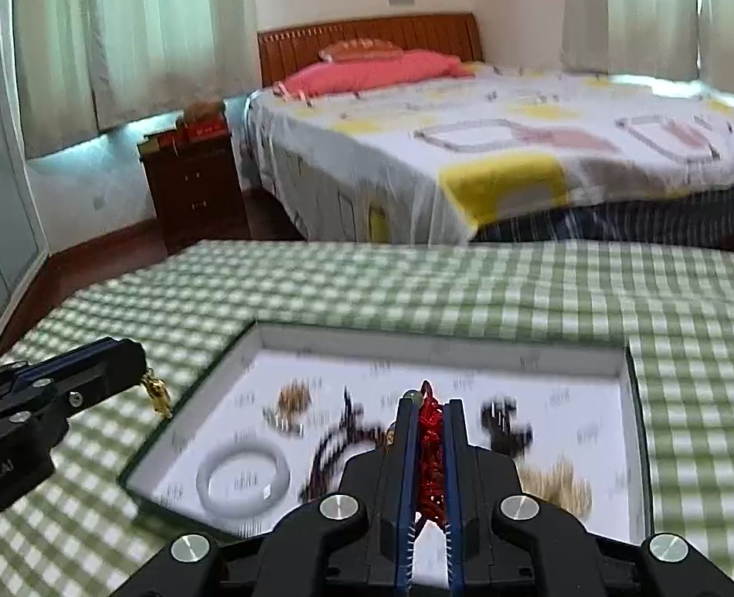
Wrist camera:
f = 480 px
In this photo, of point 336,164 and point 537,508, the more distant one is point 336,164.
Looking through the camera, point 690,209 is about 84 cm away.
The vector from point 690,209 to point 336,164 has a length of 79 cm.
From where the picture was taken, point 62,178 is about 222 cm away.
